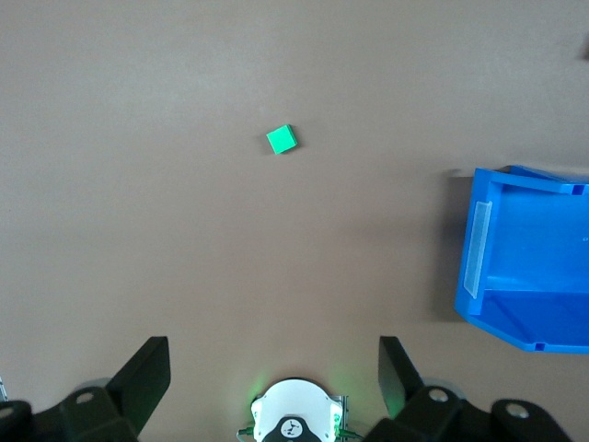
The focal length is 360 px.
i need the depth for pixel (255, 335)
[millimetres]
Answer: 697 millimetres
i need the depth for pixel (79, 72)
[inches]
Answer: 22.7 inches
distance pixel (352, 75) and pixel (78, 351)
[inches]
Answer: 29.9 inches
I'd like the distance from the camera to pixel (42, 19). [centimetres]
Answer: 55.8 centimetres
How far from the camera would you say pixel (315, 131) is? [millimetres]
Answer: 577 millimetres
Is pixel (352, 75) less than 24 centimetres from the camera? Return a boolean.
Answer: false
